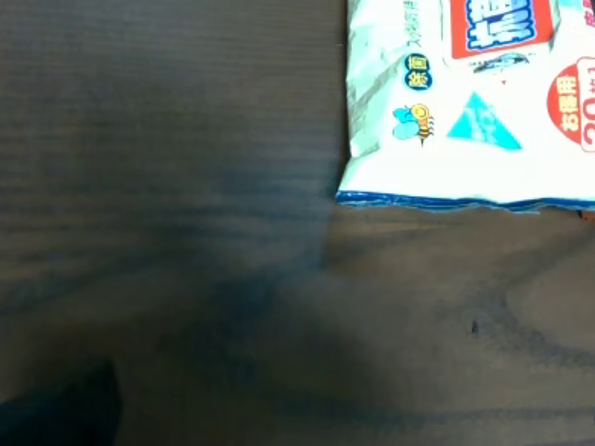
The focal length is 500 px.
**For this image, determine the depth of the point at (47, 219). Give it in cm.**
About 17.6 centimeters.

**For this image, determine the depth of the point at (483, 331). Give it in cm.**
About 18.7 centimeters.

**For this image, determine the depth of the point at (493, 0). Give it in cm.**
About 19.8 centimeters.

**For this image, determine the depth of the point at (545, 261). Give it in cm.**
About 20.4 centimeters.

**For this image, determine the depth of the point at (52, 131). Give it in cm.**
About 18.8 centimeters.

